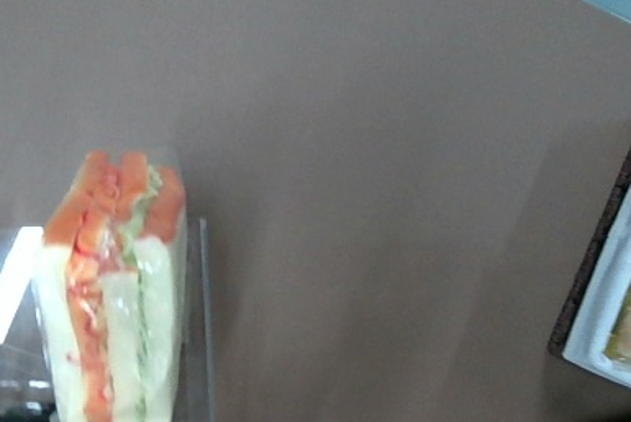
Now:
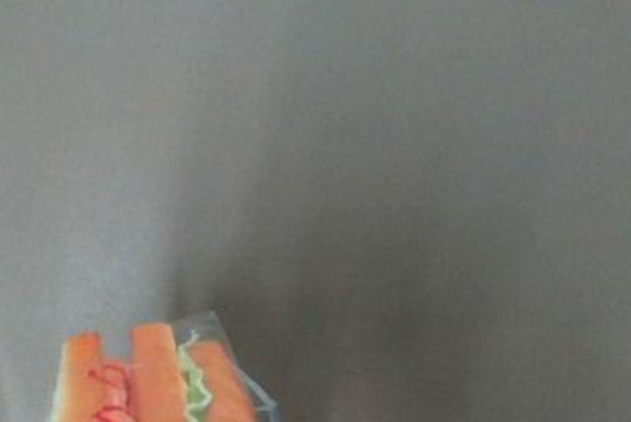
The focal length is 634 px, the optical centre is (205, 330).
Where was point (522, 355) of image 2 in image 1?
[395, 267]
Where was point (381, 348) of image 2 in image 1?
[295, 243]
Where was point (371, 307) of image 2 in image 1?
[293, 212]
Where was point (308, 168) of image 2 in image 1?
[266, 102]
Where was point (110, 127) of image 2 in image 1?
[128, 45]
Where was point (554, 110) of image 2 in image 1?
[448, 94]
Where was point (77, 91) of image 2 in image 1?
[108, 13]
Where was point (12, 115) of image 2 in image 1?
[57, 22]
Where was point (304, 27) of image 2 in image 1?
out of view
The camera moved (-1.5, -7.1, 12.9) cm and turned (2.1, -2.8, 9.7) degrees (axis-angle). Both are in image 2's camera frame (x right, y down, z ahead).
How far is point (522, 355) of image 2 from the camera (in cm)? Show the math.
Match in image 1: (395, 267)
Lens distortion: small
Corrected for the turn = (395, 267) rotated by (-2.1, 2.8, -9.7) degrees = (417, 255)
Shift in x = 417 − 522 = -105 px
Pixels from centre = 417 − 205 = 212 px
Depth = (focal length × move right − pixels from centre × move ahead) / shift = (634 × (-1.5) − 212 × 12.9) / (-105) = (-951 − 2734.8) / (-105) = -3685.8 / (-105) = 35.1 cm
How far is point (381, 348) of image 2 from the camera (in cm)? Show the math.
Match in image 1: (295, 243)
Lens distortion: small
Corrected for the turn = (295, 243) rotated by (-2.1, 2.8, -9.7) degrees = (312, 249)
Shift in y = 249 − 348 = -99 px
Pixels from centre = 249 − 330 = -81 px
Depth = (focal length × move down − pixels from centre × move ahead) / shift = (634 × (-7.1) − (-81) × 12.9) / (-99) = (-4501.4 − (-1044.9)) / (-99) = -3456.5 / (-99) = 34.9 cm
